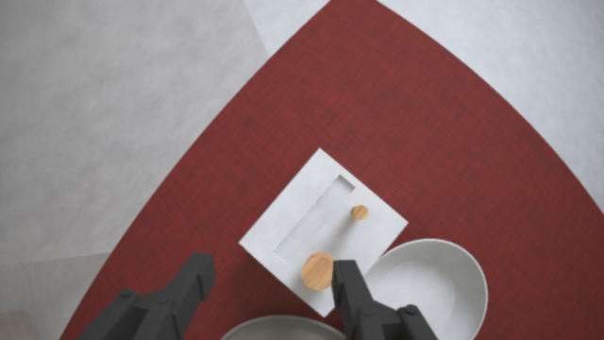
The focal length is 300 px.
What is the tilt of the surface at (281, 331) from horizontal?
3 degrees

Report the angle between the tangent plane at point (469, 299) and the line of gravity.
43 degrees

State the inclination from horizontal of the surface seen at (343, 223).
0 degrees

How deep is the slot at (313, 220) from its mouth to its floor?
0.4 centimetres

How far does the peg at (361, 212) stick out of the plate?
4.8 centimetres

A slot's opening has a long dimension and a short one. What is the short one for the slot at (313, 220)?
1.7 centimetres

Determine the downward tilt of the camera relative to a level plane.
80 degrees

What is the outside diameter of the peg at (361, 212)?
1.0 centimetres

